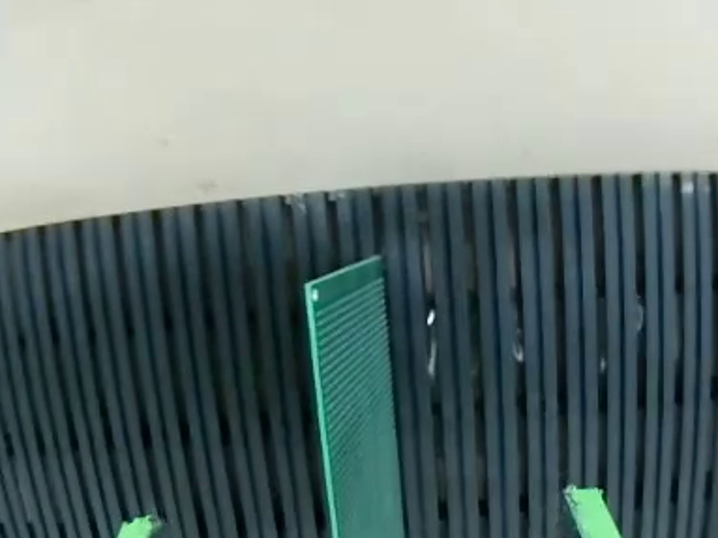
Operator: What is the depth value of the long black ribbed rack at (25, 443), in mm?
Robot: 252 mm.
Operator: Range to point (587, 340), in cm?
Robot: 23.7 cm.
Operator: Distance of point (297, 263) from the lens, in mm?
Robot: 240 mm.
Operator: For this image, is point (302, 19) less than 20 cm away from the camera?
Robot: No.
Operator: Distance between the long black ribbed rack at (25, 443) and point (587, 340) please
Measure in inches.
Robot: 8.9 in.
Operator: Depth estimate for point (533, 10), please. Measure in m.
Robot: 0.249 m.
